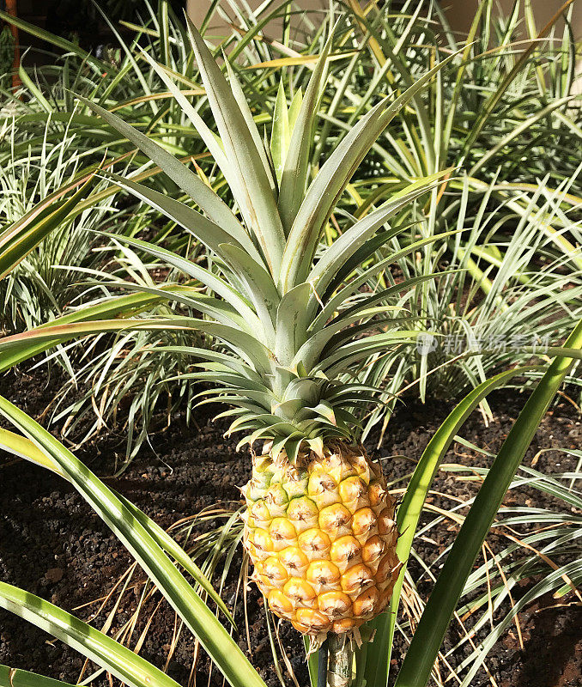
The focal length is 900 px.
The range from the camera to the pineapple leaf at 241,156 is 604 mm.
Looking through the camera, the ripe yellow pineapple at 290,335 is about 655 mm away.
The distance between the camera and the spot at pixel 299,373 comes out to 656 mm.
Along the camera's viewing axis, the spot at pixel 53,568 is 966 mm out.
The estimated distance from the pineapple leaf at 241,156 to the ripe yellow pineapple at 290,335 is 134 mm.
